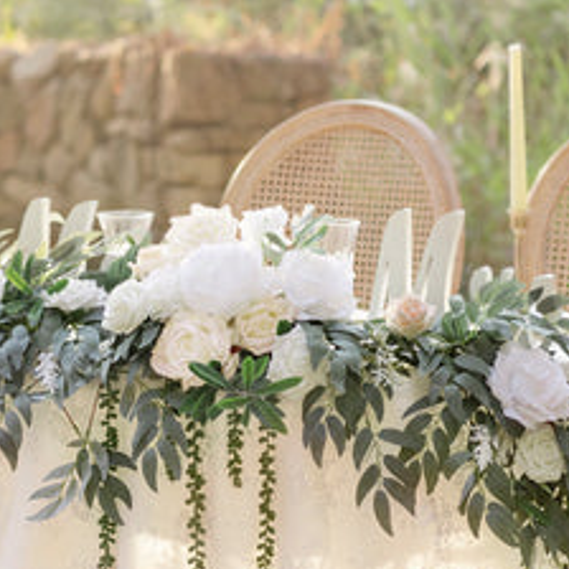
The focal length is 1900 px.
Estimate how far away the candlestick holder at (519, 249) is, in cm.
279.5
